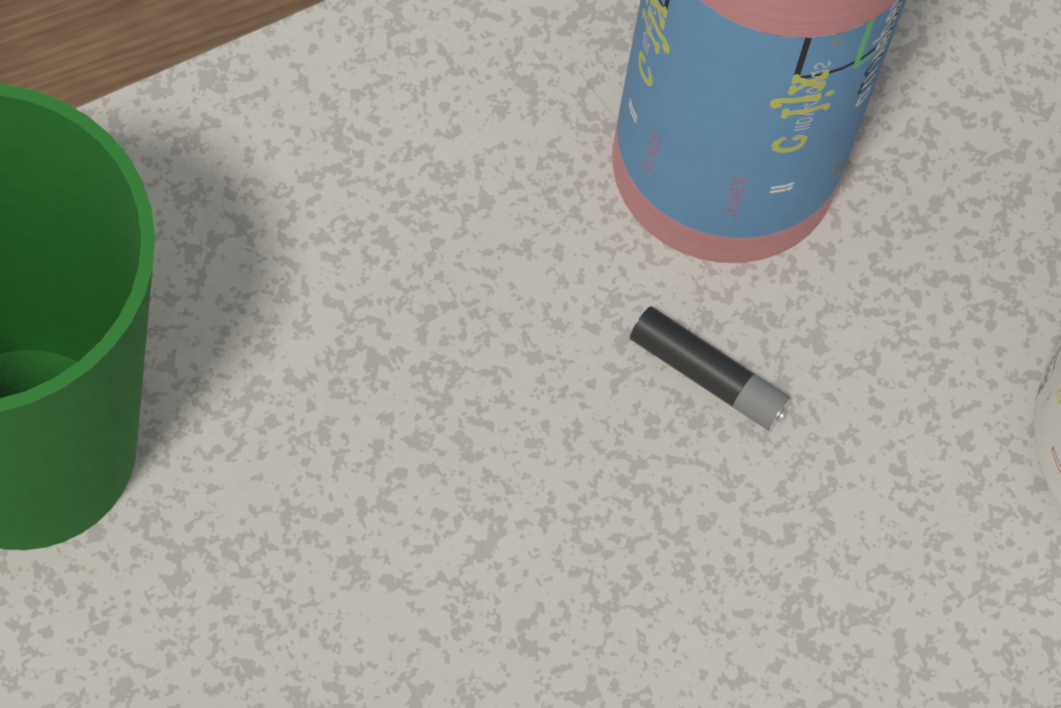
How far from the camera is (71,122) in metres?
0.57

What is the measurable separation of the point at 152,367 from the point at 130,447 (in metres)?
0.04

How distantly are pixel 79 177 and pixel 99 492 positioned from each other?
85mm

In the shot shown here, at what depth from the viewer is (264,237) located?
0.69 meters

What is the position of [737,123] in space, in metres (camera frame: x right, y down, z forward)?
(0.050, -0.055, 0.625)

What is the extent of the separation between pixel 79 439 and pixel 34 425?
1.07 inches

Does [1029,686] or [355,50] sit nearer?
[1029,686]

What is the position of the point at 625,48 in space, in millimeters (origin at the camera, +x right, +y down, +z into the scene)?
(26, -85, 717)

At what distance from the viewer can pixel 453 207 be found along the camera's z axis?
2.274 feet

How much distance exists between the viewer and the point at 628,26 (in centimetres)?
72.0

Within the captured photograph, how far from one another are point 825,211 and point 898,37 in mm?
63

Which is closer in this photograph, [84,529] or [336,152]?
[84,529]

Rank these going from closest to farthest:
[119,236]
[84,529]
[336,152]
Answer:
[119,236] < [84,529] < [336,152]

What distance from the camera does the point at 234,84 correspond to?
70.4 centimetres

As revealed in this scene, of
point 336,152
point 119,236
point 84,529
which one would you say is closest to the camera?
point 119,236

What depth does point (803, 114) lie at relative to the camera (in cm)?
62.1

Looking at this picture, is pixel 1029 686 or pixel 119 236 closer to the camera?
pixel 119 236

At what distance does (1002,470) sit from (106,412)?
9.31 inches

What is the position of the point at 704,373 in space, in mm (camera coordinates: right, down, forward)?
(45, 5, 668)

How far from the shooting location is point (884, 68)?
720 millimetres

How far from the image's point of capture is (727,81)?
61.0 centimetres

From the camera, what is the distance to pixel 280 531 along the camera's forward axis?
2.139 feet

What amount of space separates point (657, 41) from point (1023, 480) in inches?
6.04
